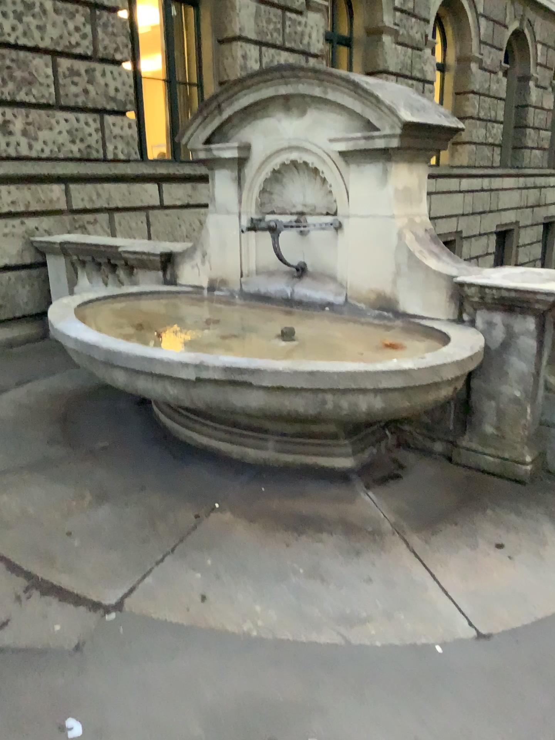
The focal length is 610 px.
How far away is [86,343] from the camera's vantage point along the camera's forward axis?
3260 mm

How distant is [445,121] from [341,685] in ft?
9.68

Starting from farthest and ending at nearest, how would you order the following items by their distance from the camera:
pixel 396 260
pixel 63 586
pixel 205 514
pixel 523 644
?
pixel 396 260 → pixel 205 514 → pixel 63 586 → pixel 523 644

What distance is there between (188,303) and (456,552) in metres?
2.86

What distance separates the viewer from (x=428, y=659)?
2.08m

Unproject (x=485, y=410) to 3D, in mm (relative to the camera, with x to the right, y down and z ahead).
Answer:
(1143, 265, 3338)

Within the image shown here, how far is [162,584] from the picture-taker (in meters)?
2.49

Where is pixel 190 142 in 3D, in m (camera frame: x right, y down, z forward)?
(-0.59, -1.52, 4.22)

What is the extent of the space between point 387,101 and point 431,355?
148cm

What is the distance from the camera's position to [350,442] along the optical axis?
11.4 feet

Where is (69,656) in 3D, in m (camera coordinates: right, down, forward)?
(-0.72, 1.02, 2.12)

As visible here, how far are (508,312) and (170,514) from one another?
201cm

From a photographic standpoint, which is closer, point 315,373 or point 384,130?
point 315,373

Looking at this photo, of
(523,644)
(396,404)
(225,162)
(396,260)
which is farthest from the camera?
(225,162)

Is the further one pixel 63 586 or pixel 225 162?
pixel 225 162

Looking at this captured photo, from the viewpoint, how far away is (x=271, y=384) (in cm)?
272

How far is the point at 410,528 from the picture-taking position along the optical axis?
2.85 m

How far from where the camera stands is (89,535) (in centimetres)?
285

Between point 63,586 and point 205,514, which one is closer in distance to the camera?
point 63,586

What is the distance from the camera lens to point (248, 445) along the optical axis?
355 cm

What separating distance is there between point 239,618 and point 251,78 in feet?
10.2

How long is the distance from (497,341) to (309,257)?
54.4 inches

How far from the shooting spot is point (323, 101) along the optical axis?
3598 millimetres
